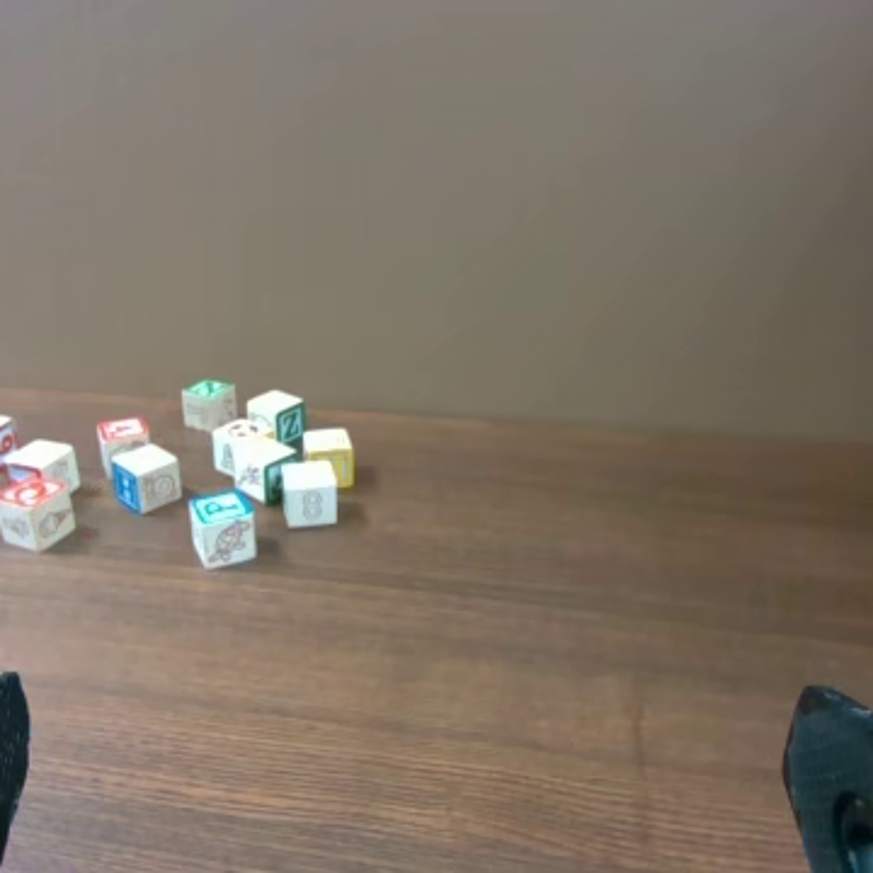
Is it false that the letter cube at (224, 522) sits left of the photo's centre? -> no
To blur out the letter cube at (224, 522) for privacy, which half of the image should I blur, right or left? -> left
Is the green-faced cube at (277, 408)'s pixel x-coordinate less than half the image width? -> yes
